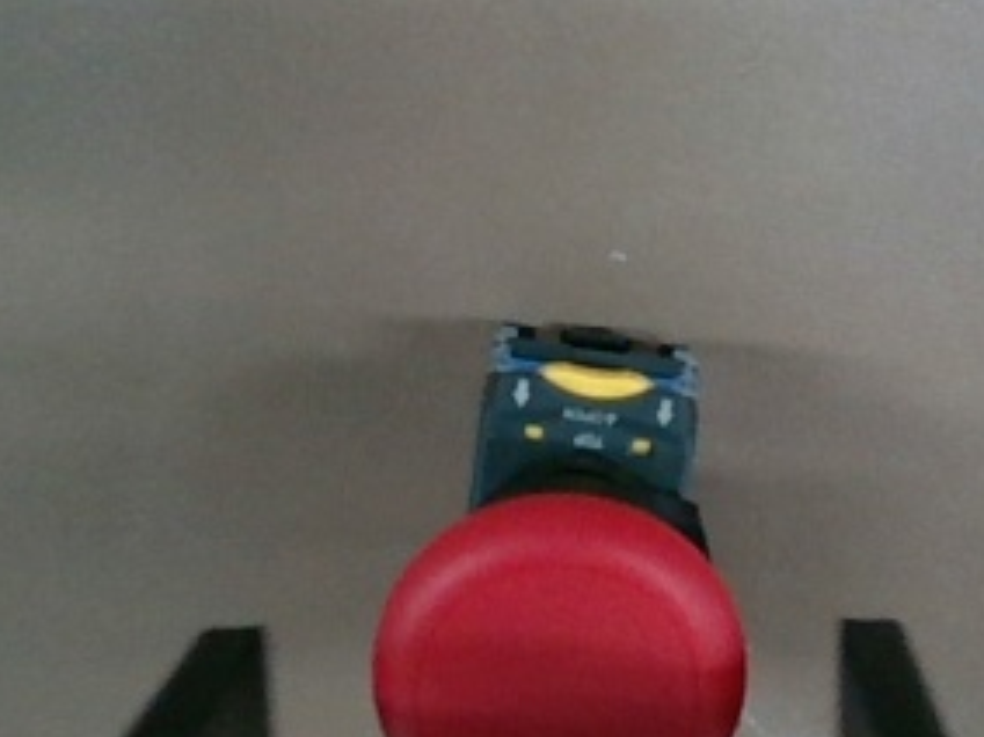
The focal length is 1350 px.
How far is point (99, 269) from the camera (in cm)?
20.5
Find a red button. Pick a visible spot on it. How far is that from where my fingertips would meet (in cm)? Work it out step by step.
Where the fingertips would meet: pixel (555, 684), depth ≈ 16.4 cm
Red button: pixel (565, 644), depth ≈ 13.4 cm
Ahead = object depth - fingertip depth = 13.4 - 16.4 = -3.0 cm
Right of the fingertips ≈ 0.3 cm
Down from the fingertips ≈ -1.5 cm
Straight-line distance = √(ahead² + right² + down²) = √((-3.0)² + 0.3² + (-1.5)²) = 3.4 cm
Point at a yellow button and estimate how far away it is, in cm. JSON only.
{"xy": [585, 384], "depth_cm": 17.2}
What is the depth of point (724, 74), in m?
0.202
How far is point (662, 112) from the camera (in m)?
0.203
